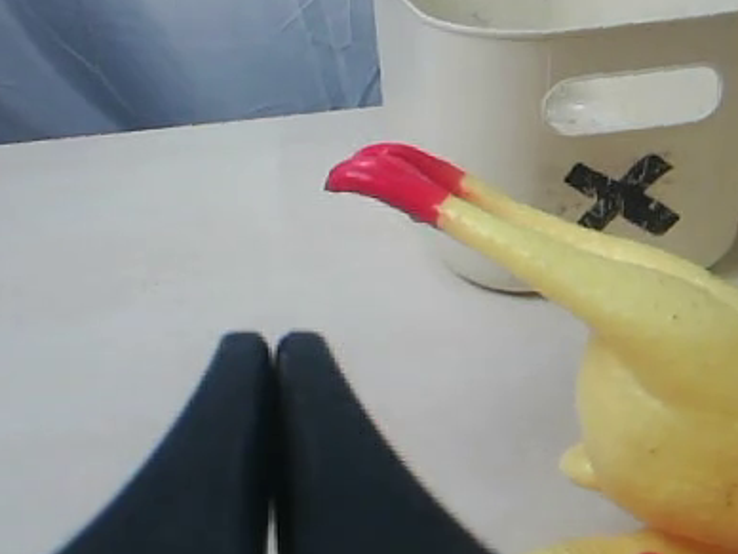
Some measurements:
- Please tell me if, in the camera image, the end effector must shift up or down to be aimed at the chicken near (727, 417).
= down
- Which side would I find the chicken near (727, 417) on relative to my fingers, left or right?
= right
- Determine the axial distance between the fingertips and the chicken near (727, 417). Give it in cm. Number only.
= 12
